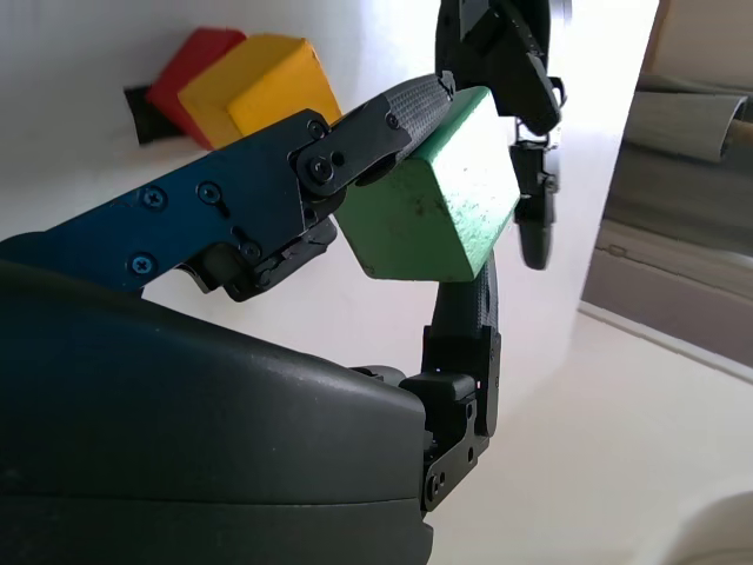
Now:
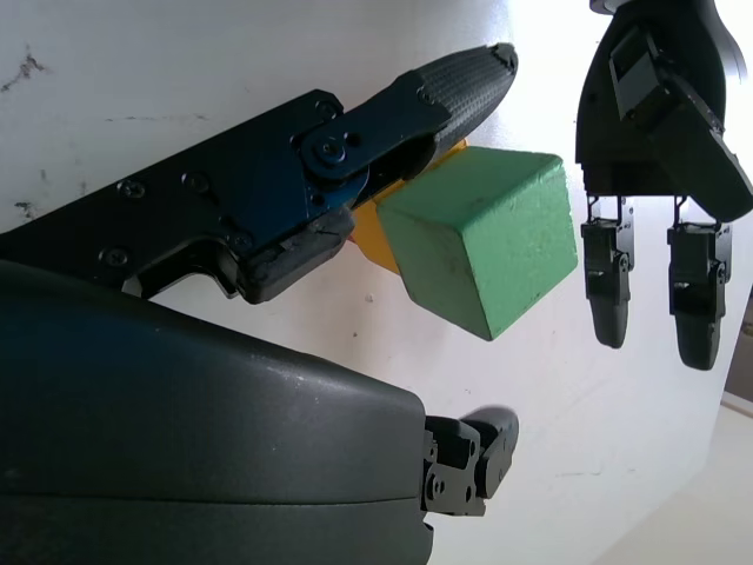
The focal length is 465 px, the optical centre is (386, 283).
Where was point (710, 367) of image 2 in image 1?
[544, 267]
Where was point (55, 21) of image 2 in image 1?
out of view
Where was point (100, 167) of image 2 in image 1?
out of view
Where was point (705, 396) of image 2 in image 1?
[561, 301]
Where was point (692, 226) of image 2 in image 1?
[529, 143]
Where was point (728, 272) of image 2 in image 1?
[558, 184]
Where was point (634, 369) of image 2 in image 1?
[500, 277]
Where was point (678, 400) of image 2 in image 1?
[538, 305]
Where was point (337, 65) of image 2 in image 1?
out of view
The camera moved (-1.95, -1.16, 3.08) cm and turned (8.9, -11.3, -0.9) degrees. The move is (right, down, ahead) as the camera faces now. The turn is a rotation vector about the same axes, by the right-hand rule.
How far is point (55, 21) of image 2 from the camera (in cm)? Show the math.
In image 1: out of view, so can't triangulate
Estimated depth: about 17.8 cm
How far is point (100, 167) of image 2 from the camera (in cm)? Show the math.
In image 1: out of view, so can't triangulate
Estimated depth: about 20.1 cm
